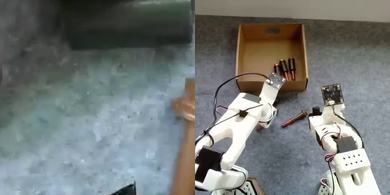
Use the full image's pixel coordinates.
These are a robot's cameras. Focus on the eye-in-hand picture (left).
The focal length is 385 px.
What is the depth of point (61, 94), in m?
0.113
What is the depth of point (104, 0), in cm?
8.8
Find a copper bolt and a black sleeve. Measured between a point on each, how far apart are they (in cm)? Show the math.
Copper bolt: pixel (187, 181), depth ~ 11.1 cm
Black sleeve: pixel (128, 10), depth ~ 8.8 cm
Gap across the image ~ 4.5 cm
Depth gap = 11.1 - 8.8 = 2.3 cm
Total distance = sqrt(gap across the image**2 + depth gap**2) = sqrt(4.5**2 + 2.3**2) = 5.1 cm
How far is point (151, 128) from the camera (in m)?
0.114
